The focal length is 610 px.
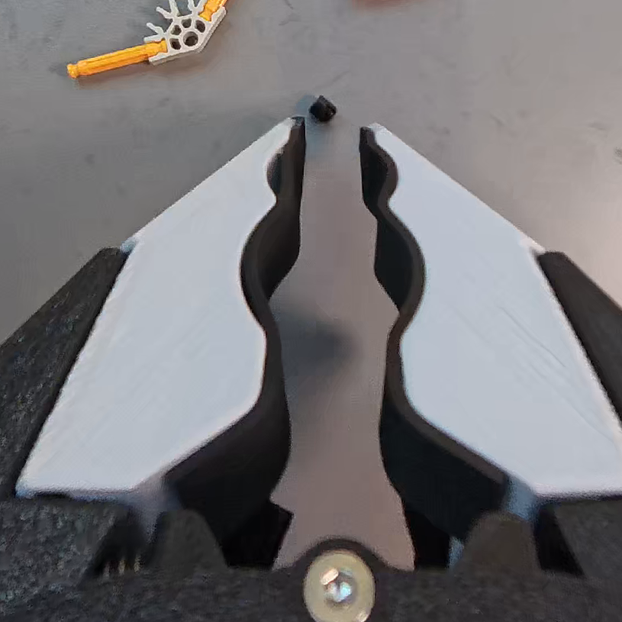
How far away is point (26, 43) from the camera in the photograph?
0.15 m

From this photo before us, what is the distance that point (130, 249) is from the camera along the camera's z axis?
0.10 metres

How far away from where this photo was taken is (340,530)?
0.574ft

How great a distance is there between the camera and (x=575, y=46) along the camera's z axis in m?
0.15

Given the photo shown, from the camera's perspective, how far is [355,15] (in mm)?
152

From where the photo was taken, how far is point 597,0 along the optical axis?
153mm
